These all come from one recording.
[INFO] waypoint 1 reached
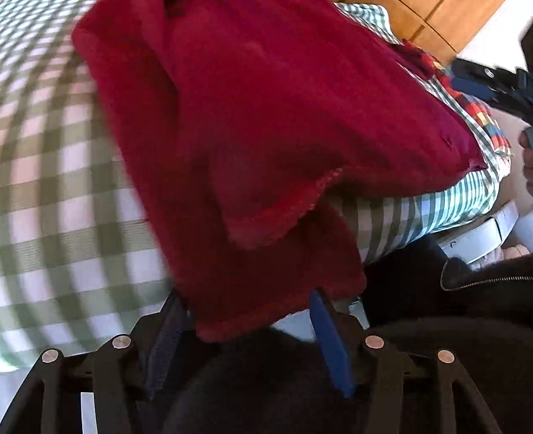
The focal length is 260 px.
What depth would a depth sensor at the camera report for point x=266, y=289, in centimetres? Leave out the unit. 13.5
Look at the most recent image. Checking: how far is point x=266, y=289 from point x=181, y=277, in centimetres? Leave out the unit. 4.6
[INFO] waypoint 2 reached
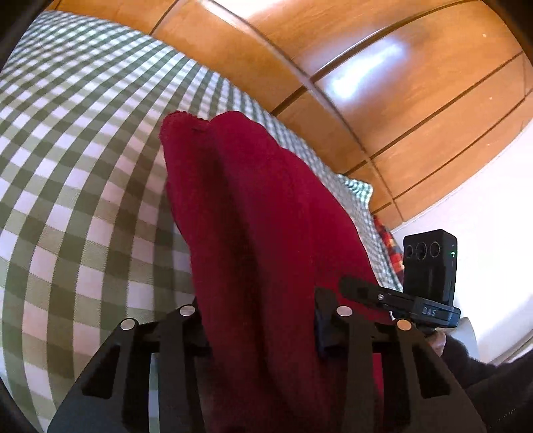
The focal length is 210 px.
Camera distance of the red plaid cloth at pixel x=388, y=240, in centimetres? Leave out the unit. 77.4
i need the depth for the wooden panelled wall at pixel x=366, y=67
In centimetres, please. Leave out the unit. 40.8
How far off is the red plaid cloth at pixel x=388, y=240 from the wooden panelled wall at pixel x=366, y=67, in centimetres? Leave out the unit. 67.6
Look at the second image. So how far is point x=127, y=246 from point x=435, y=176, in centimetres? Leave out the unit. 129.3
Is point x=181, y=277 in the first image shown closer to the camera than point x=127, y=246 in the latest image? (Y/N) N
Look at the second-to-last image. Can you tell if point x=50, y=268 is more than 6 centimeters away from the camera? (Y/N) Y
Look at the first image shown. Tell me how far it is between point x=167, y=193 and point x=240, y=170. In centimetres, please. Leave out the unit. 3.9
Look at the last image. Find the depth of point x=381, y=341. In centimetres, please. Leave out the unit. 6.2
